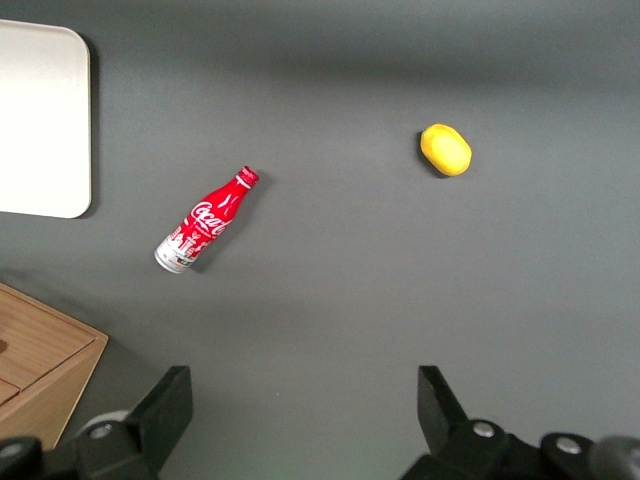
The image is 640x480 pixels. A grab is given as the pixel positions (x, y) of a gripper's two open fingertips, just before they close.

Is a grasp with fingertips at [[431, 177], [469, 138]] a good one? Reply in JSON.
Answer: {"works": true}

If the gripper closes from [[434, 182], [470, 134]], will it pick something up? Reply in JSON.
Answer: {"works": true}

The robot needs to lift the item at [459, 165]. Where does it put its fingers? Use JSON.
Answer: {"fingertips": [[424, 167], [462, 132]]}

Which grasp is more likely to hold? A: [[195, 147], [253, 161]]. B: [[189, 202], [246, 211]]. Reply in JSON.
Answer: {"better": "B", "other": "slips"}

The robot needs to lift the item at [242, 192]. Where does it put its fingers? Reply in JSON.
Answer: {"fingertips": [[193, 201], [229, 234]]}

